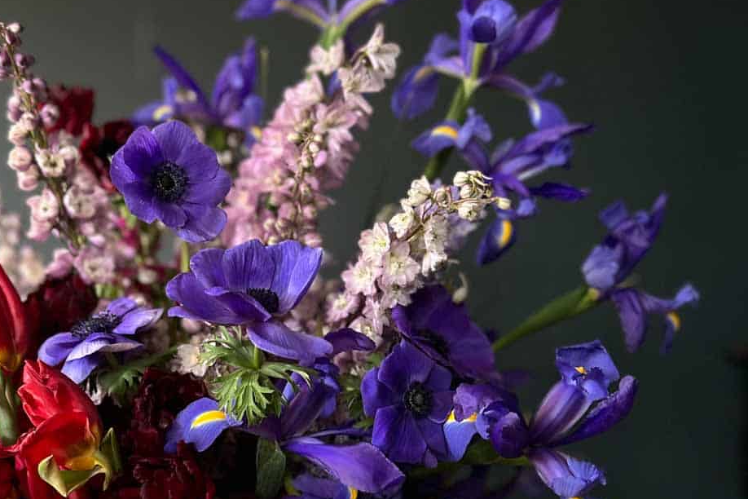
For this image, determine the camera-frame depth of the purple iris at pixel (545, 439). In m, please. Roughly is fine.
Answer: 0.90 meters
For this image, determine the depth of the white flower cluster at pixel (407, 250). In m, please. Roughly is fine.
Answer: 0.89 meters
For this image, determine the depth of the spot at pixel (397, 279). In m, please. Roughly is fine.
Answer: 0.89 meters
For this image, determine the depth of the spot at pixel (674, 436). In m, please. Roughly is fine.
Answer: 1.43 meters
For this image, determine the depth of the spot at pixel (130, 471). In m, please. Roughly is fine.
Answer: 0.89 meters
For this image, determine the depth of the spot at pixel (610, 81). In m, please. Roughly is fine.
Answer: 1.43 meters
